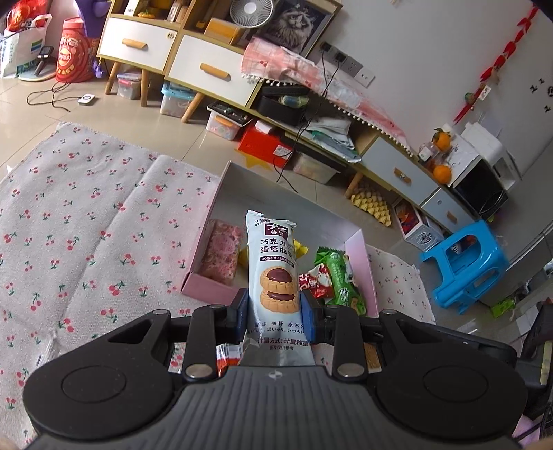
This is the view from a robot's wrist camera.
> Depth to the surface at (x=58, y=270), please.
around 18.9 cm
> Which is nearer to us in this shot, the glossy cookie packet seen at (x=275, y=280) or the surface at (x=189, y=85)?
the glossy cookie packet seen at (x=275, y=280)
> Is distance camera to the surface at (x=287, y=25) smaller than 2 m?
yes
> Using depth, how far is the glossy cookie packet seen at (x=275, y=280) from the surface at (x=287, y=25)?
around 120.9 cm
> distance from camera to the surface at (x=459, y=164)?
around 104.3 cm
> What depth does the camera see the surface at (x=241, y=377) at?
around 5.6 cm
